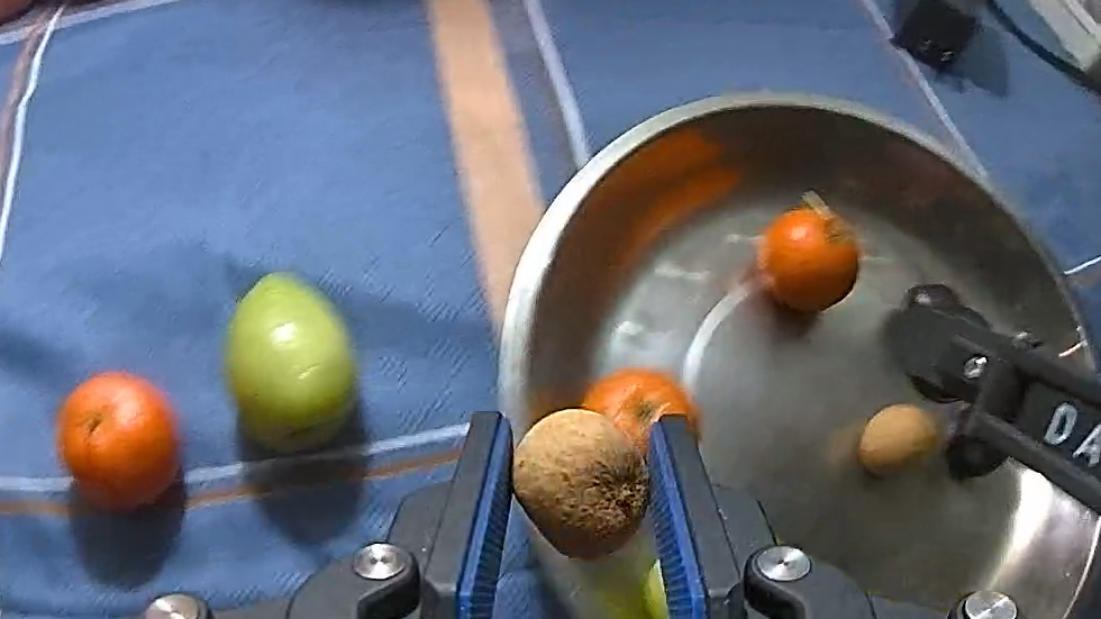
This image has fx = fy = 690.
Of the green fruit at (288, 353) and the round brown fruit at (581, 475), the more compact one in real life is the round brown fruit.
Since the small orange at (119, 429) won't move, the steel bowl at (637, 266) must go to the left in the image to meet it.
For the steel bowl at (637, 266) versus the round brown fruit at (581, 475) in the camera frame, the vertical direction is up.
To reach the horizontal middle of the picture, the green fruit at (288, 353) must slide right.
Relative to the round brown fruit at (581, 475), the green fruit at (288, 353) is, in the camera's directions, 3.0 inches left, 0.4 inches up and 2.3 inches forward.
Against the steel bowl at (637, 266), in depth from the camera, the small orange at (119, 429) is closer.
